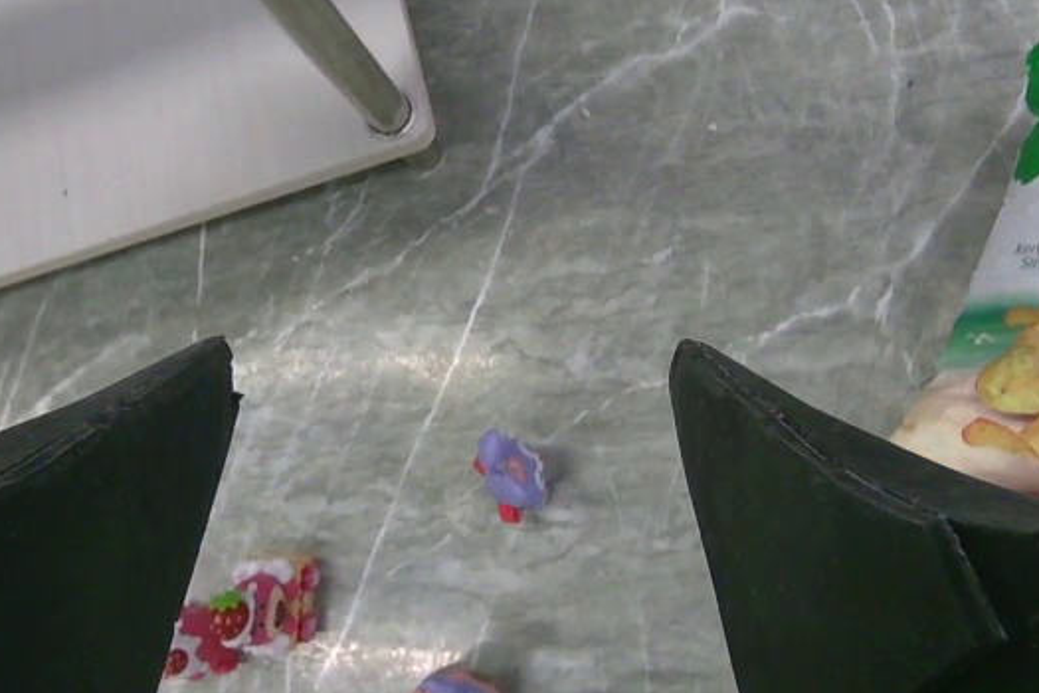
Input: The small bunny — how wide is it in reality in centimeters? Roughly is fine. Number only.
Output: 3
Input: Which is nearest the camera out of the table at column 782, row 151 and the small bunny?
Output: small bunny
